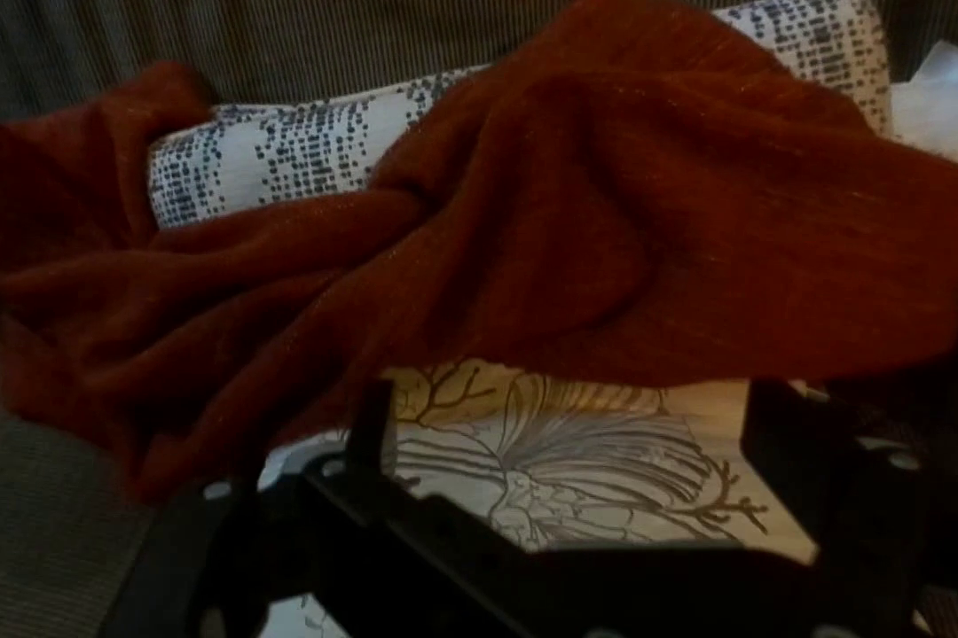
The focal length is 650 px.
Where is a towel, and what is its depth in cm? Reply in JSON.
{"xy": [642, 218], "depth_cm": 43.8}
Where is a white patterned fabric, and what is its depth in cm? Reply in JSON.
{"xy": [271, 153], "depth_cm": 49.4}
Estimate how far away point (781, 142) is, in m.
0.397
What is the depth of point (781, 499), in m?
0.144
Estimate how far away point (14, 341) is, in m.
0.631
